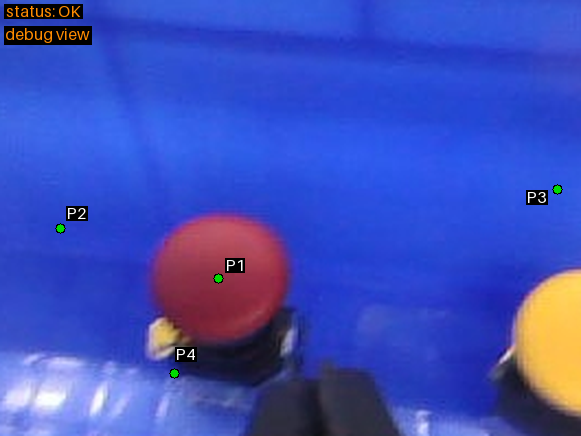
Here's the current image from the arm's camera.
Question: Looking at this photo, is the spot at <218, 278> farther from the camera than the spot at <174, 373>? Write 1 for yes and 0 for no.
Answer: 0

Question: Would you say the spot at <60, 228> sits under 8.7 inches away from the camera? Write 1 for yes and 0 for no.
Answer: 0

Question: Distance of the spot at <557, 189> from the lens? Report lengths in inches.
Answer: 11.4

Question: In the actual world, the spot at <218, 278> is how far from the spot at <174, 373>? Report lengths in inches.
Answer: 2.8

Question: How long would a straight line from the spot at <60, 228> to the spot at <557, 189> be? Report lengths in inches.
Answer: 6.4

